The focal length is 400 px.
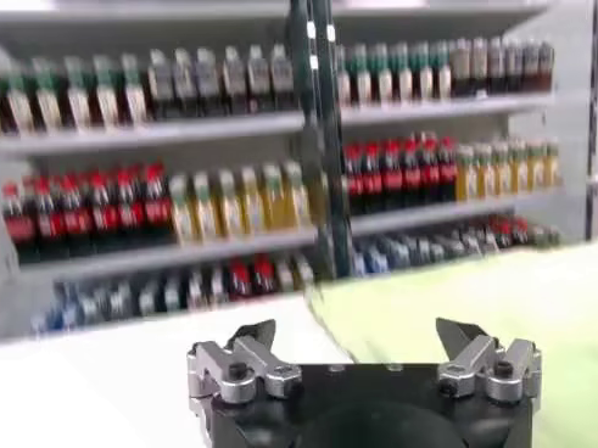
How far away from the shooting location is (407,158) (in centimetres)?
109.4

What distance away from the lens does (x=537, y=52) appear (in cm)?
121.1

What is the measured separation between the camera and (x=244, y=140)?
1245 millimetres

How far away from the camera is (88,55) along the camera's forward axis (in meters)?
1.16

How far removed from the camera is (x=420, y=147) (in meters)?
1.11

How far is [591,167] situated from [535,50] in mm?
442

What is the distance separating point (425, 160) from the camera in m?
1.10

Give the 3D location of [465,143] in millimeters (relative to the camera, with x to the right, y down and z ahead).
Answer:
(604, -293, 1410)

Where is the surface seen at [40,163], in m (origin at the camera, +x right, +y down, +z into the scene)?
(-0.704, -0.165, 1.159)

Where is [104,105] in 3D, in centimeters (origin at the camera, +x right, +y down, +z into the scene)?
(-46.8, -28.6, 101.2)

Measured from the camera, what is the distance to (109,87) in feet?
3.33

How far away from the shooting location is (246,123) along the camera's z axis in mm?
1126

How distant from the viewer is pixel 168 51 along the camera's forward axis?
1.22m
